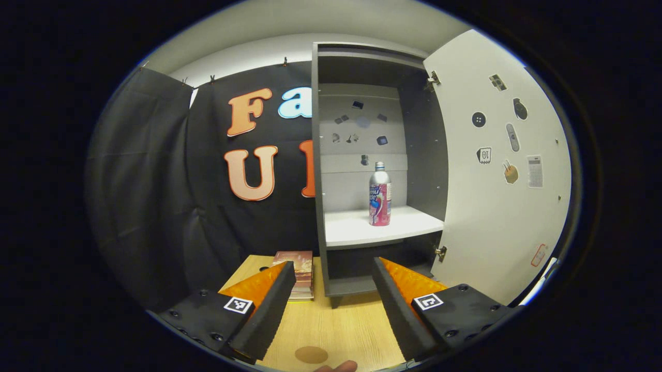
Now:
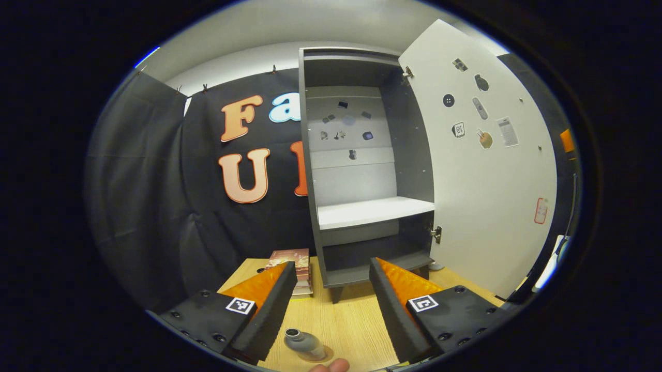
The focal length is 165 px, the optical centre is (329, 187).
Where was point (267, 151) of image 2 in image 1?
[274, 148]
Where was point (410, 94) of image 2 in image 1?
[434, 102]
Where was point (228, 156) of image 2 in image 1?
[234, 152]
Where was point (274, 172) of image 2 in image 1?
[281, 171]
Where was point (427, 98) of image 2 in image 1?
[454, 111]
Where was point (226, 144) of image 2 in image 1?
[233, 139]
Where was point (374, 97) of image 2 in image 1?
[392, 98]
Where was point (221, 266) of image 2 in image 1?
[225, 263]
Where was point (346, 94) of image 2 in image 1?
[362, 94]
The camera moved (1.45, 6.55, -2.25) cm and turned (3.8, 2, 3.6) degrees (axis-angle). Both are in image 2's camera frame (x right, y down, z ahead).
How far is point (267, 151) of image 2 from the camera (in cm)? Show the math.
Same point in image 1: (274, 148)
Lens distortion: too large to triangulate
Depth: about 80.8 cm
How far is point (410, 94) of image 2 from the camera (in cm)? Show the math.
Same point in image 1: (434, 102)
Lens distortion: too large to triangulate
Depth: about 44.8 cm
